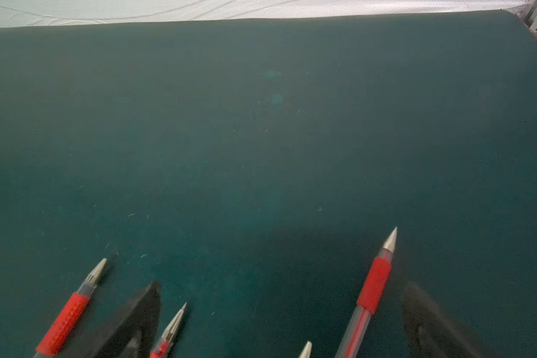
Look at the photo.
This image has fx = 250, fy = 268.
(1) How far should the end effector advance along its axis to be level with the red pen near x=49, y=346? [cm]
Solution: 2.1 centimeters.
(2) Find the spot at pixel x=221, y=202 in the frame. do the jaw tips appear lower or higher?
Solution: Lower.
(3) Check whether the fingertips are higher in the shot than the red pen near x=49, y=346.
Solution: Yes.
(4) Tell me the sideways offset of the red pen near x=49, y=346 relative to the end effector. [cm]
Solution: 13.5 centimeters to the left.
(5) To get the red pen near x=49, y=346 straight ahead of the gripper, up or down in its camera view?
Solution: Down.
